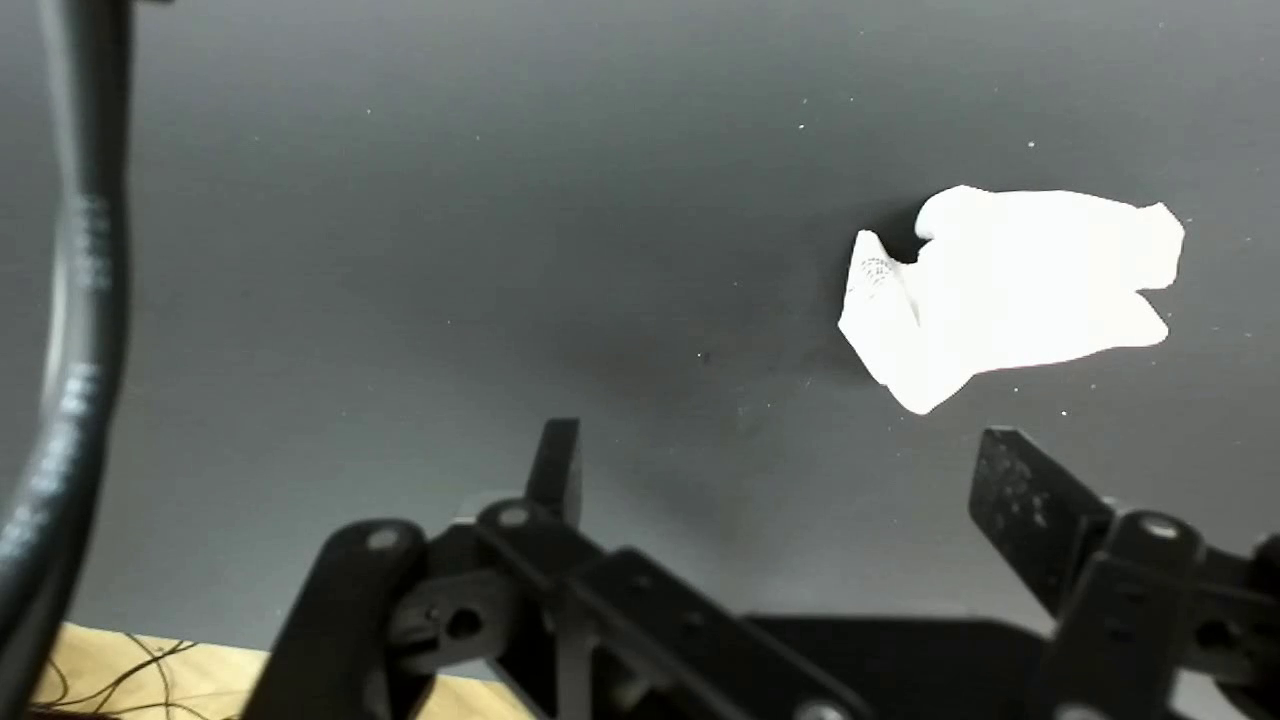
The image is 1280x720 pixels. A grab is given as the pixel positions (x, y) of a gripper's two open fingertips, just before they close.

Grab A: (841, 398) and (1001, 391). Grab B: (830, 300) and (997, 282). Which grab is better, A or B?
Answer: B

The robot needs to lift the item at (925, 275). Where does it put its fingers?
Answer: [[847, 389], [993, 301]]

